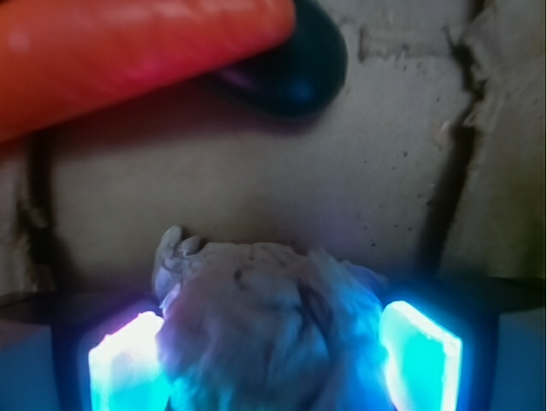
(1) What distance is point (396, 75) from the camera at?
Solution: 7.0 centimetres
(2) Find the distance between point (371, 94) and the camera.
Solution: 7.1 centimetres
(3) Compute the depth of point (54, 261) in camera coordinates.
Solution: 7.8 centimetres
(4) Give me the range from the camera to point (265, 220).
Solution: 7.6 centimetres
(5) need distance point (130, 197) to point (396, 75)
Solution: 7.7 centimetres
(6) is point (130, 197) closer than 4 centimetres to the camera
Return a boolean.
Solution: false
